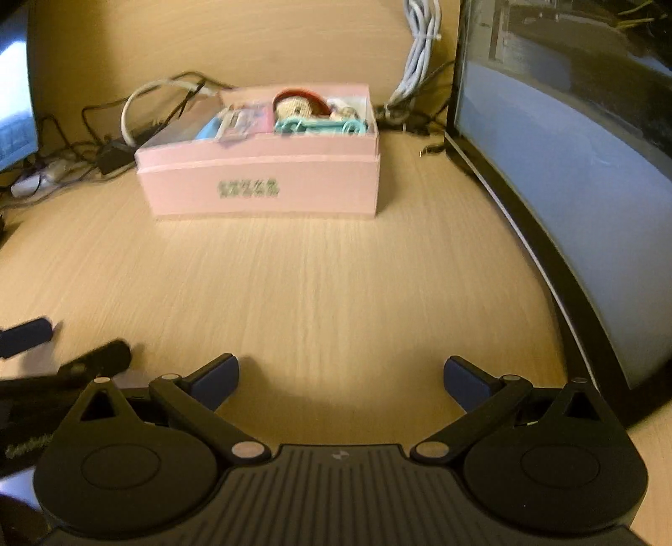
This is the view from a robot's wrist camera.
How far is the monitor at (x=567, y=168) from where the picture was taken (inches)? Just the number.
6.0

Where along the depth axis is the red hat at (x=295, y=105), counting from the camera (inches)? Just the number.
10.4

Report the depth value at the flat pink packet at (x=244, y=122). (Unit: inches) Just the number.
8.8

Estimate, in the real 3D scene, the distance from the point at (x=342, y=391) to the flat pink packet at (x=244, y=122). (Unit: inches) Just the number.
8.4

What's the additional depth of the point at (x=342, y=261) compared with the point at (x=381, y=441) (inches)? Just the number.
3.1

